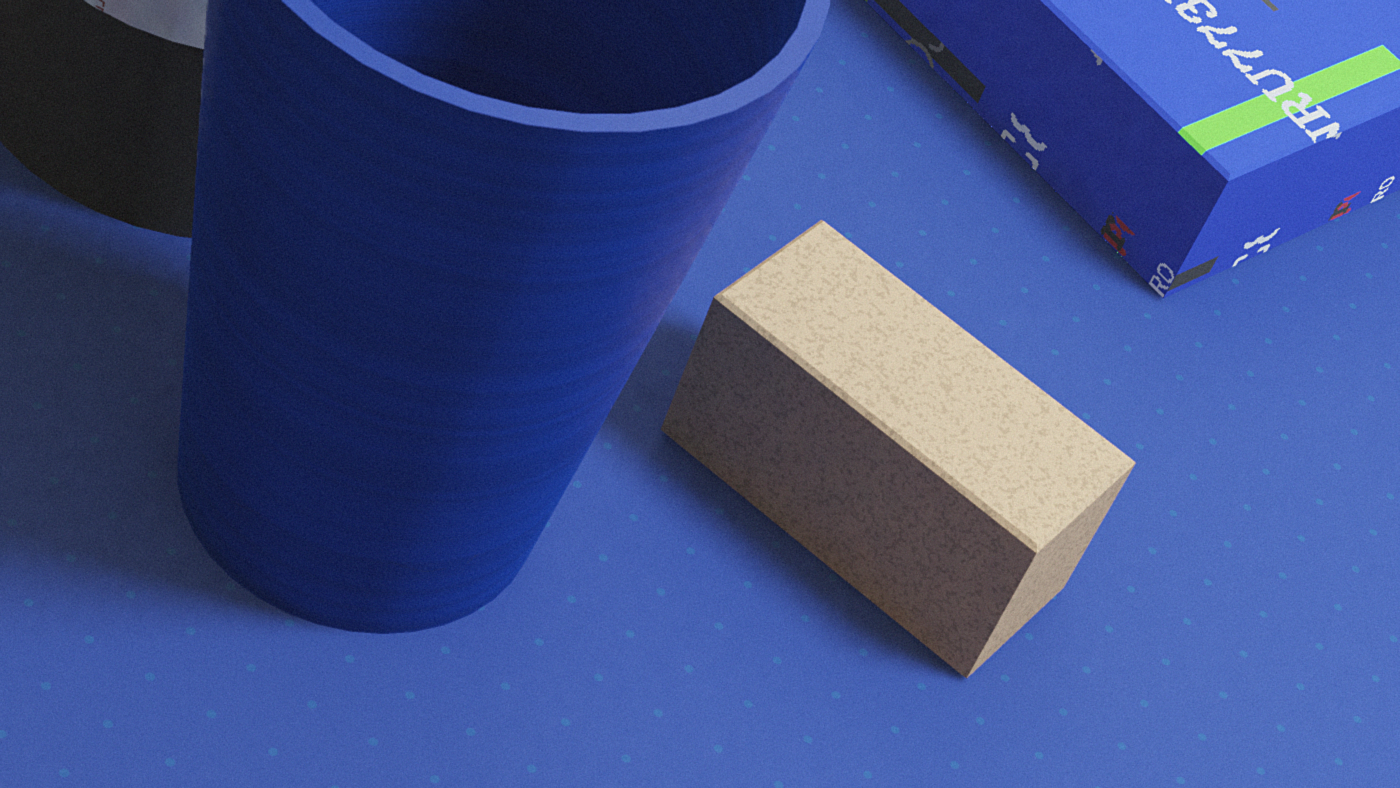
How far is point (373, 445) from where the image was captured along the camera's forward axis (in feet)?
1.319

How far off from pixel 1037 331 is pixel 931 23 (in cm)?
7.0

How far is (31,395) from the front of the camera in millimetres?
451

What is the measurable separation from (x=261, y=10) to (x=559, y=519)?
12.7 centimetres

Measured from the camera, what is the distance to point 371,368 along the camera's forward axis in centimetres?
39.0

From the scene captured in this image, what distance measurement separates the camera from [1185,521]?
0.501 meters

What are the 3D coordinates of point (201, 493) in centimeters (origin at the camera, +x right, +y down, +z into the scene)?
(-7.2, 1.4, 43.4)

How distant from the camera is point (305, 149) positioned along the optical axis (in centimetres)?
36.6

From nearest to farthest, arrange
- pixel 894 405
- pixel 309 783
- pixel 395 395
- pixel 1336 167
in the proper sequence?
pixel 395 395 → pixel 309 783 → pixel 894 405 → pixel 1336 167

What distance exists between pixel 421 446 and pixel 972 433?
0.094 metres

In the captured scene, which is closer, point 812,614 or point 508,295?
point 508,295

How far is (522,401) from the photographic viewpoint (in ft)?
1.303

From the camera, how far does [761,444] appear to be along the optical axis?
0.468 m

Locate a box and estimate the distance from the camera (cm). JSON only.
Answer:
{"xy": [893, 445], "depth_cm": 45.0}

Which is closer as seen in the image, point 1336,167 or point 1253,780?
point 1253,780

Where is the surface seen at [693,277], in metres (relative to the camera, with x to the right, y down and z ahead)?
(-0.001, -0.020, 0.508)

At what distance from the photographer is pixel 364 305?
380 millimetres

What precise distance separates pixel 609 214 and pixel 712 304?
9.4 cm
